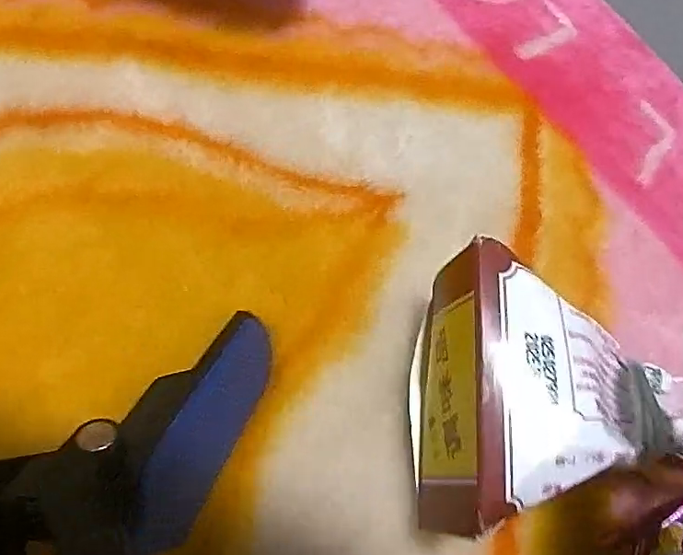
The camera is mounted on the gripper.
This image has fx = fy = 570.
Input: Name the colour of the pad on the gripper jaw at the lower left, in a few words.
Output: Dark blue
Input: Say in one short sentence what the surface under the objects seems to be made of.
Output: It seems to be made of soft, fuzzy fabric, like a plush blanket.
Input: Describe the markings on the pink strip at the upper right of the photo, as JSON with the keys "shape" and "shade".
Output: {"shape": "angular, like corner brackets", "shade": "pale pink"}
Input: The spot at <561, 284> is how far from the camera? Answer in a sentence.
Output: Measured from the camera, the spot at <561, 284> is 0.153 meters away.
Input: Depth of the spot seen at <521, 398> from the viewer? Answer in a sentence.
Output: The camera sees the spot seen at <521, 398> at a depth of 0.098 meters.
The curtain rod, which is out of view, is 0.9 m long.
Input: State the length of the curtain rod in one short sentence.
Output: The curtain rod is 0.9 m long.
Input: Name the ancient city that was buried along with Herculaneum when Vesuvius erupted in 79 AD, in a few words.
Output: Pompeii
